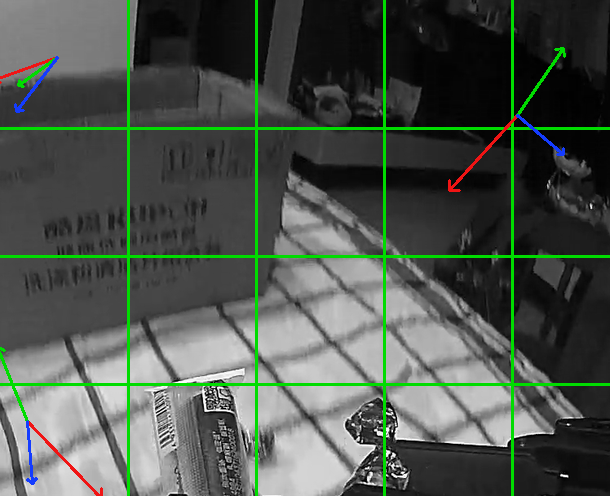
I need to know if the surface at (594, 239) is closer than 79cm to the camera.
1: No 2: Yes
2: Yes
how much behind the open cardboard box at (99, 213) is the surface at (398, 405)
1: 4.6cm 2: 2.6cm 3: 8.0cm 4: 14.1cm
1: 4.6cm
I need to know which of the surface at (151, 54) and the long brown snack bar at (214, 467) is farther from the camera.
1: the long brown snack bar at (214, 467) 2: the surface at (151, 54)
2: the surface at (151, 54)
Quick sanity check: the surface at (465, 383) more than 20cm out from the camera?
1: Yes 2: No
1: Yes
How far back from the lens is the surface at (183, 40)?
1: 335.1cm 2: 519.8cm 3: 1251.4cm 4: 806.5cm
1: 335.1cm
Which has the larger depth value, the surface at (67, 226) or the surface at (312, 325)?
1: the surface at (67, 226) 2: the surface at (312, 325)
2: the surface at (312, 325)
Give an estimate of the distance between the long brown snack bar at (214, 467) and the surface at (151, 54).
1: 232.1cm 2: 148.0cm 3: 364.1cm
3: 364.1cm
